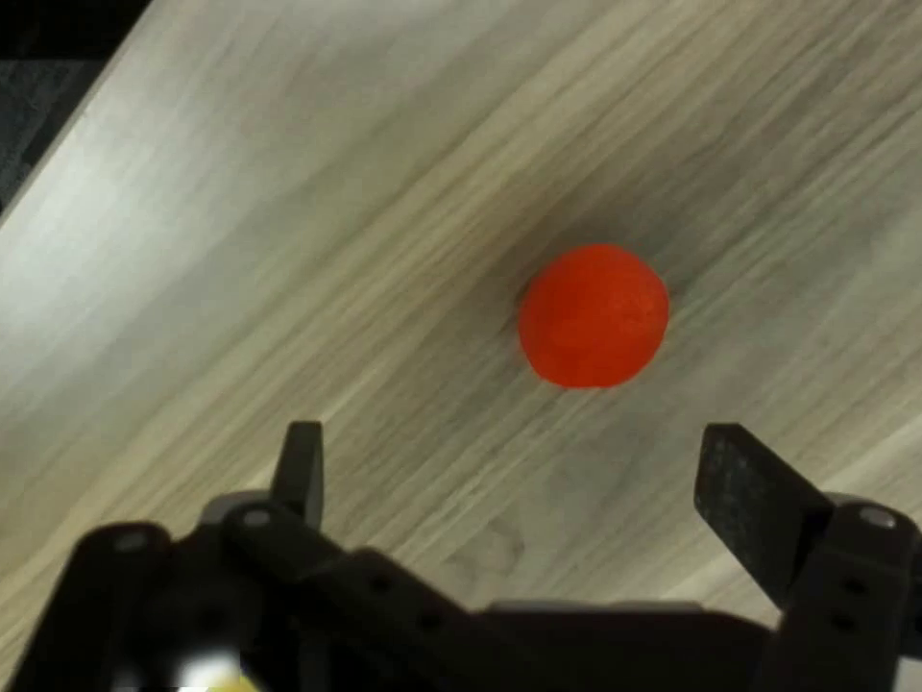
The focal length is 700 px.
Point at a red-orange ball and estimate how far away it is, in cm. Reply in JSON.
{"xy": [593, 315], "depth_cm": 19.7}
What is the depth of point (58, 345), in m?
0.254
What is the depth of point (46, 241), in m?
0.239
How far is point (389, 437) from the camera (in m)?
0.264
